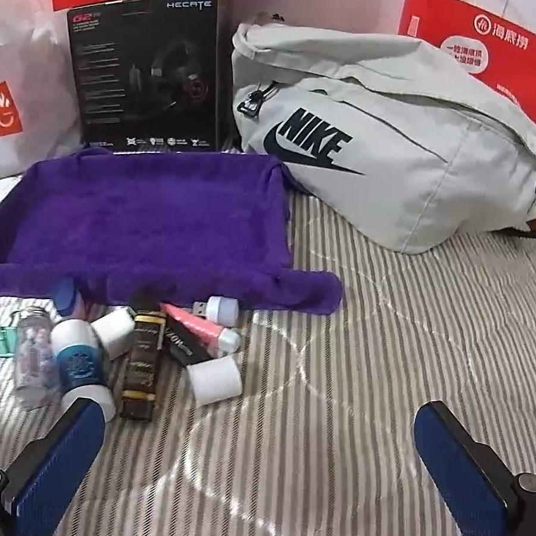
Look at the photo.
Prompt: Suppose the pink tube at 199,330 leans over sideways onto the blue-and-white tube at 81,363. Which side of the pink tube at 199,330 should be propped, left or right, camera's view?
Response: left

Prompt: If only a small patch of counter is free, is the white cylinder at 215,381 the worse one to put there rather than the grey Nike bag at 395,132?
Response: no

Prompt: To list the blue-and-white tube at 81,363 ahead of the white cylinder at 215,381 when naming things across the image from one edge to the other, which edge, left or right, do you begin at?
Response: left

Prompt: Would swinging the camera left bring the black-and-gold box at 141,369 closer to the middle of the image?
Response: yes

